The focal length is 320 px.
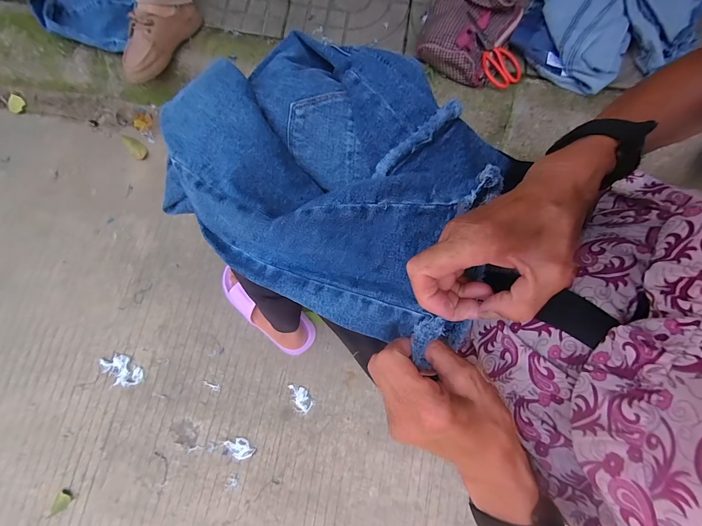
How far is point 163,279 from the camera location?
738 millimetres

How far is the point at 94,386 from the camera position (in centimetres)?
69.7

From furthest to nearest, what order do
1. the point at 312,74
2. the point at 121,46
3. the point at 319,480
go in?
the point at 121,46, the point at 319,480, the point at 312,74

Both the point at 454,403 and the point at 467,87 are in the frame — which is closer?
the point at 454,403

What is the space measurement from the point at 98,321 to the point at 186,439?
333 millimetres

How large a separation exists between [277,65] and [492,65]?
629 millimetres

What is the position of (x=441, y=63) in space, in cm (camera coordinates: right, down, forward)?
(20.8, -45.8, 72.7)

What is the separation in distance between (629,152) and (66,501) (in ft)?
3.465

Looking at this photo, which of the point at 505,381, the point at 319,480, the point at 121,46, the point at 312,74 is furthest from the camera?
the point at 121,46

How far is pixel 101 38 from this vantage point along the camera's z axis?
0.736 m

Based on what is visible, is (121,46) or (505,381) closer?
(505,381)

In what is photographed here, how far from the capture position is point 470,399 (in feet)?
0.735

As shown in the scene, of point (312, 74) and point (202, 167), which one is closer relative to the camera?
point (202, 167)

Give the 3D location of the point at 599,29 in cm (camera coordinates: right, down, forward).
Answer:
(55.5, -52.2, 70.8)

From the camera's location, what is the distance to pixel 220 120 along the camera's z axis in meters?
0.316

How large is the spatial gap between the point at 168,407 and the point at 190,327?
0.175 meters

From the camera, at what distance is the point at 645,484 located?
172 millimetres

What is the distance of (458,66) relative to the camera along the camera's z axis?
72.2cm

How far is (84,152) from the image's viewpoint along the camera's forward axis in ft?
2.615

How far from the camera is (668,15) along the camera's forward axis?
0.749 metres

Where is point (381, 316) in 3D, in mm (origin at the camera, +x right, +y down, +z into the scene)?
(27, 47, 276)

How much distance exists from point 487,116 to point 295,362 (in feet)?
2.411

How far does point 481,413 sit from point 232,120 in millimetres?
338
